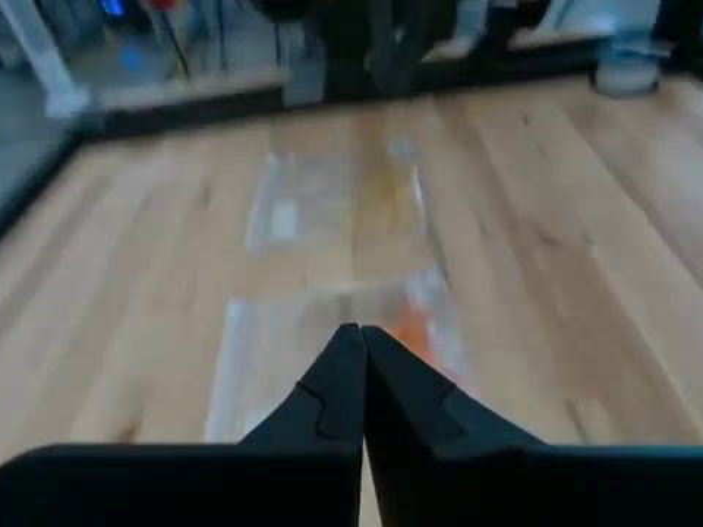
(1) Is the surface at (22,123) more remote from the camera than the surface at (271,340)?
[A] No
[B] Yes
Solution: B
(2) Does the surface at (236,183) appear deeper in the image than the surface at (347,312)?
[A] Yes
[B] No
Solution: A
